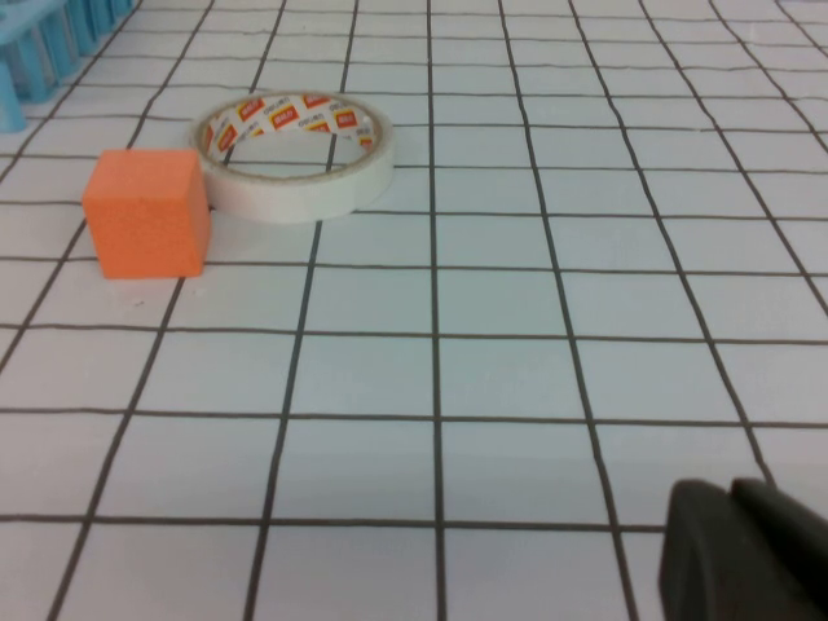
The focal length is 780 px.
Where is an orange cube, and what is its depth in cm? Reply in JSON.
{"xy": [146, 212], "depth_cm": 26.6}
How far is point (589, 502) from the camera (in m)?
0.219
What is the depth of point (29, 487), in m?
0.215
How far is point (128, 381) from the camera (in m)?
0.246
